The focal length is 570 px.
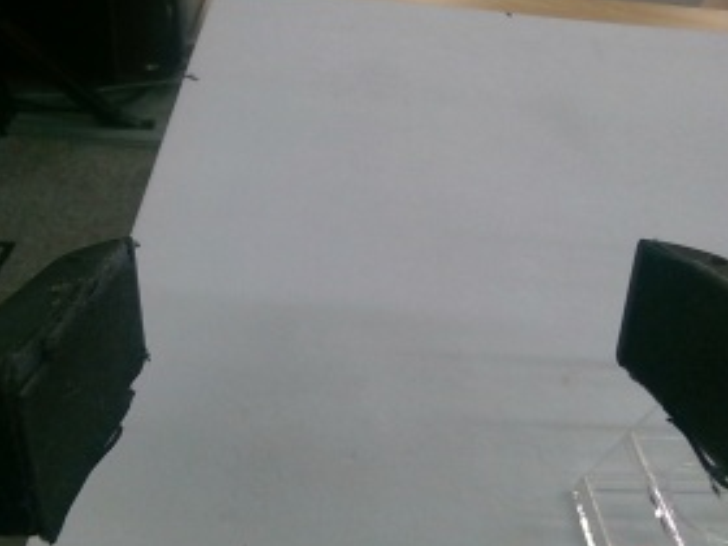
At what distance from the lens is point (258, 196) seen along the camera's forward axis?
0.23 meters

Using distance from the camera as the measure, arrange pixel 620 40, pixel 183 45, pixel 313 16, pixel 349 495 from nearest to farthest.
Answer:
pixel 349 495, pixel 313 16, pixel 620 40, pixel 183 45

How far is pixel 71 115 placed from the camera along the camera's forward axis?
1367 millimetres

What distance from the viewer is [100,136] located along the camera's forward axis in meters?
1.33

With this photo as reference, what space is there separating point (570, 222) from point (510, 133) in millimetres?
66

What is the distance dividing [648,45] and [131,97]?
4.342 ft

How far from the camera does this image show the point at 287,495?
15.5 cm

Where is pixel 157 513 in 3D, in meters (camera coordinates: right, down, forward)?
(-0.054, 0.063, 0.146)

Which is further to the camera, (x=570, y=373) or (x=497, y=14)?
(x=497, y=14)

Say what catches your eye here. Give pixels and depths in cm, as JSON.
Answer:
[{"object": "well plate", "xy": [669, 523], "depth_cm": 16.4}]

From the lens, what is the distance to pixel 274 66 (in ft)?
1.01

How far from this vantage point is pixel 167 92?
144.2 centimetres

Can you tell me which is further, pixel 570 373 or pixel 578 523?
pixel 570 373

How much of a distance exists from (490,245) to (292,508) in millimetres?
131

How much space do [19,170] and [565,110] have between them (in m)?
1.27

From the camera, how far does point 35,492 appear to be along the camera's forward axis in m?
0.06

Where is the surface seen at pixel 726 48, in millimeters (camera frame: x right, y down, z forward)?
(252, -157, 407)

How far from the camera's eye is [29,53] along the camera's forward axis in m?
1.19
